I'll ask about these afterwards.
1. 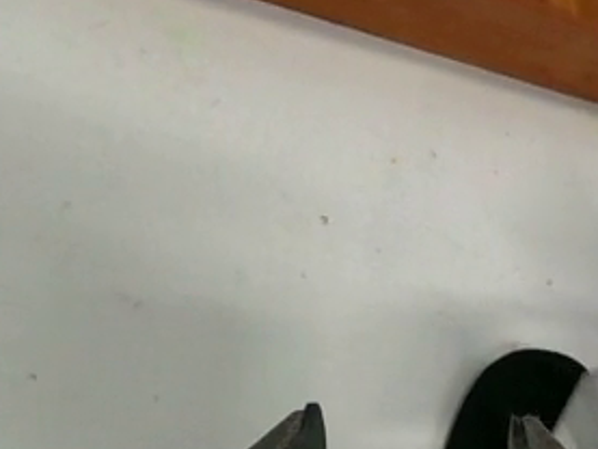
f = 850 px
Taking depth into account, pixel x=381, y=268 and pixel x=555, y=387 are 10 cm apart.
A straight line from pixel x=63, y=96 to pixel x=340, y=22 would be 11 cm long.
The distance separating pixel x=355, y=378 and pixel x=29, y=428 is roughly 11 cm.
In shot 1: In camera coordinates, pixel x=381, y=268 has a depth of 31 cm.
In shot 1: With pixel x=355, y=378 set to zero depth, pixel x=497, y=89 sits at 8 cm.
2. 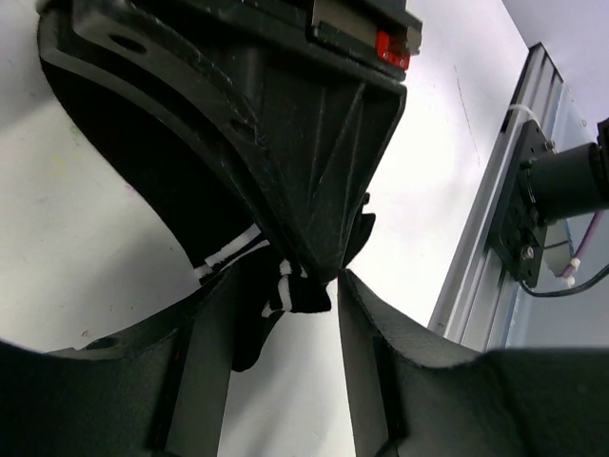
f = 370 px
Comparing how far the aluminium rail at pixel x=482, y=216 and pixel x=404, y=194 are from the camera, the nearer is pixel x=404, y=194.
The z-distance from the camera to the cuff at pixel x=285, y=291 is 14 cm.
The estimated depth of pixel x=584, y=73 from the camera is 53 cm.
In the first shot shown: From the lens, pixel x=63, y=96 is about 26 cm away.
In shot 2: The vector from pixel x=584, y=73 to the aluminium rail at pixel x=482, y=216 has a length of 38 cm.
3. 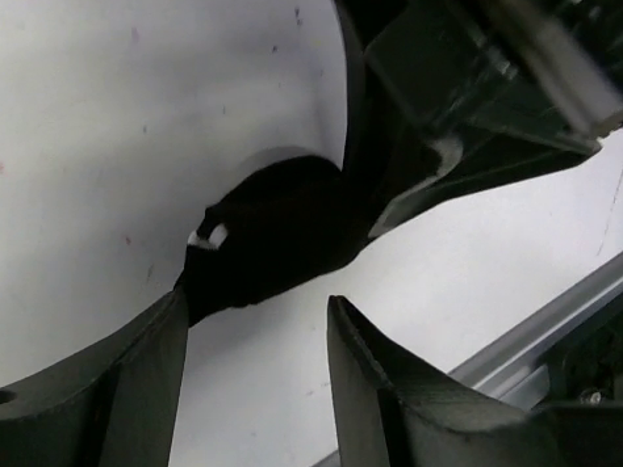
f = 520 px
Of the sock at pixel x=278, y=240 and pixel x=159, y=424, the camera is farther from the sock at pixel x=278, y=240.
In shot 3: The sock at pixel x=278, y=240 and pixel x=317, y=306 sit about 6 cm from each other.
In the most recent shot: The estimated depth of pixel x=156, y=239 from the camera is 17 cm.
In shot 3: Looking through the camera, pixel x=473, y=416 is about 7 cm away.
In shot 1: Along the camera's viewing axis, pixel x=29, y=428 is 23 cm out.
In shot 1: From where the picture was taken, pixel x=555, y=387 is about 34 cm away.
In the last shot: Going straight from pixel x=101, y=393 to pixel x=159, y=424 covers 4 cm.
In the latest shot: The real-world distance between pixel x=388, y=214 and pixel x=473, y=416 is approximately 11 cm.
